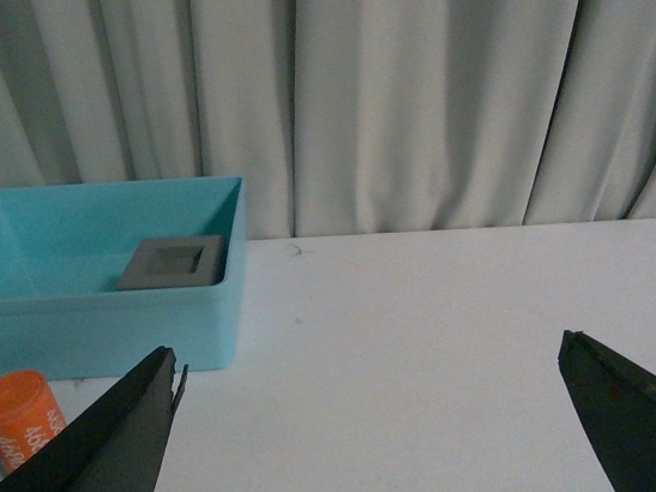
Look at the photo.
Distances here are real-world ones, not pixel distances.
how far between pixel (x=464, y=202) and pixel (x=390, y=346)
268 millimeters
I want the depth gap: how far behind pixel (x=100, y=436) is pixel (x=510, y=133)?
525 millimeters
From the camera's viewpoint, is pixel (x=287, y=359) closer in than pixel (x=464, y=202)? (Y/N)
Y
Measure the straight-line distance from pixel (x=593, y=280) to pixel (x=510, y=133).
201 millimeters
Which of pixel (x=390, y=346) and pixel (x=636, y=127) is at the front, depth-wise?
pixel (x=390, y=346)
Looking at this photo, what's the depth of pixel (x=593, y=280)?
574 millimeters
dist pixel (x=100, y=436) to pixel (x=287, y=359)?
402 millimeters
